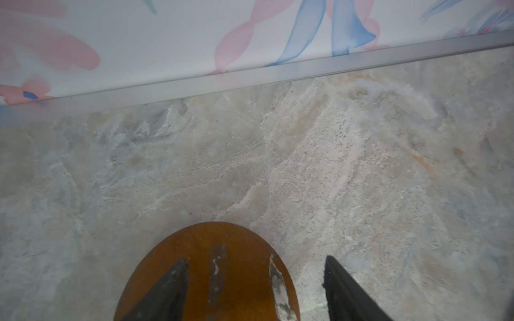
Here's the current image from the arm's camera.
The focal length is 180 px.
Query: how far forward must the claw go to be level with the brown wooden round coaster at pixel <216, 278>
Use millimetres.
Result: 6 mm
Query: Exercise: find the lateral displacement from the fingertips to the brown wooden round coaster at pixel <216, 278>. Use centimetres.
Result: 2.2 cm left
